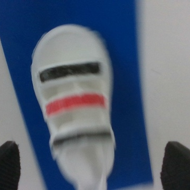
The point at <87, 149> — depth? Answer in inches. Around 7.0 inches.
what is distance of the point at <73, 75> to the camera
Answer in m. 0.178 metres from the camera.
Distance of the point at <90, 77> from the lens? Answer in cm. The point at <90, 77> sits about 18.1 centimetres away.
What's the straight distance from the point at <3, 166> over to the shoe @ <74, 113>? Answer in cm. Approximately 8.3 centimetres.
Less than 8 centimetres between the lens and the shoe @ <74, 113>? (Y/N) N.
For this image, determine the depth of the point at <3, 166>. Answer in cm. 9.4 centimetres or so.
